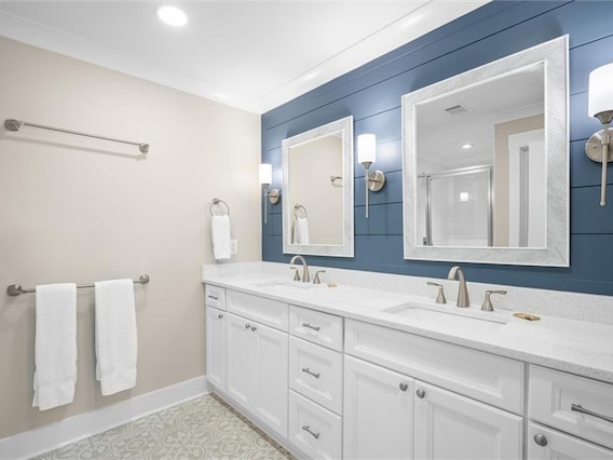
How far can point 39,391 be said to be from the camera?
5.80 feet

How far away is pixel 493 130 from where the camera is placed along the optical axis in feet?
5.14

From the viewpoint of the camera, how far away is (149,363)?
7.51 ft

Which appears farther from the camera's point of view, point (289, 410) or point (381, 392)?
point (289, 410)

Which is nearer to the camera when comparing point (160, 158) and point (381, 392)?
point (381, 392)

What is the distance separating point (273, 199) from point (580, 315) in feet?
7.14

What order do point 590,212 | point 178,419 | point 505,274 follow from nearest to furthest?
point 590,212 → point 505,274 → point 178,419

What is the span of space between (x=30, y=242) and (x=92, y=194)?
43 cm

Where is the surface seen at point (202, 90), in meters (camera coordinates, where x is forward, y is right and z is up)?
(2.57, -0.85, 1.14)

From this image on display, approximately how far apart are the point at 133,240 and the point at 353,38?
6.53ft

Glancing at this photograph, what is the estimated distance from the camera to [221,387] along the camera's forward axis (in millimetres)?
2345

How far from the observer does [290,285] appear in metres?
2.40

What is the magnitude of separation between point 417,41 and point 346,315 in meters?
1.61

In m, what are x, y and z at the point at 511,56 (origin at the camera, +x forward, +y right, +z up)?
(1.50, 0.96, 0.81)

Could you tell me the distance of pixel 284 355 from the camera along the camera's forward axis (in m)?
1.80

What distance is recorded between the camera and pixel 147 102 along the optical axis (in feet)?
7.58

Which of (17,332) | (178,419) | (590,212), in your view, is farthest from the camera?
(178,419)

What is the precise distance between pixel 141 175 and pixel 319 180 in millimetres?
1308

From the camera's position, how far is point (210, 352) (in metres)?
2.50

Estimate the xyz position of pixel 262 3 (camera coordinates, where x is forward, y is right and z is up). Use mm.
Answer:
(1691, -235, 1209)

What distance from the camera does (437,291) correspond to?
5.75 feet

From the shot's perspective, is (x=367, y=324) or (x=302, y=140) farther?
(x=302, y=140)

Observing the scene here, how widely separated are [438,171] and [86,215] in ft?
7.16
